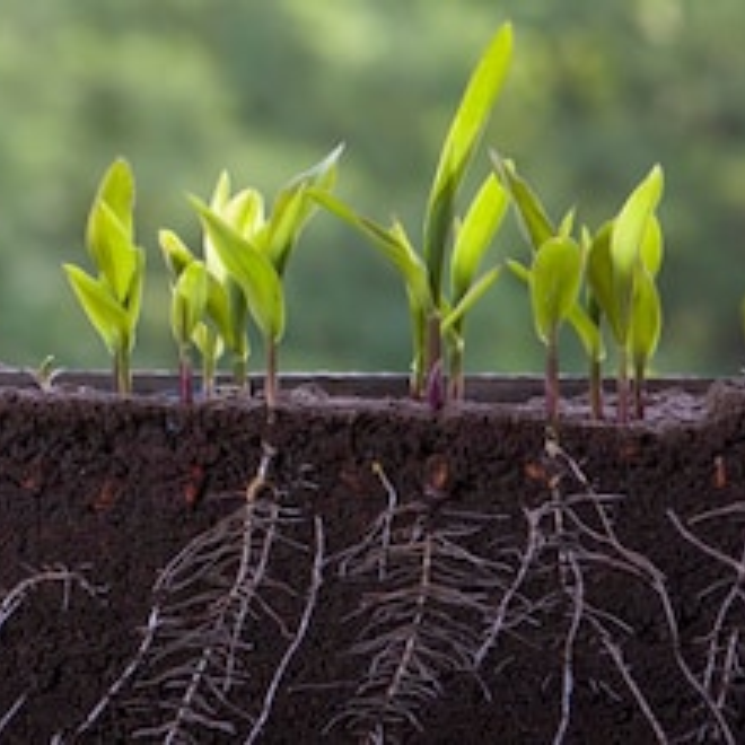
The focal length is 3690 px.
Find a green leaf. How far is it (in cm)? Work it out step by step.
Location: (462, 147)
Opposite edges: (435, 289), (502, 25)
Span in pixels = √((502 - 435)² + (289 - 25)²) = 272 px
Actual span ≈ 8.6 cm
Distance = focal length · actual span / span in pixels = 3690 · 8.6 / 272 = 116.7 cm
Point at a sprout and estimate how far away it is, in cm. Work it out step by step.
Location: (445, 238)
Opposite edges: (418, 394), (502, 25)
Span in pixels = √((502 - 418)² + (394 - 25)²) = 378 px
Actual span ≈ 12.0 cm
Distance = focal length · actual span / span in pixels = 3690 · 12.0 / 378 = 117.1 cm
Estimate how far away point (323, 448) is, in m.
1.15
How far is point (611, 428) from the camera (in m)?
1.14
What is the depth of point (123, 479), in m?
1.16
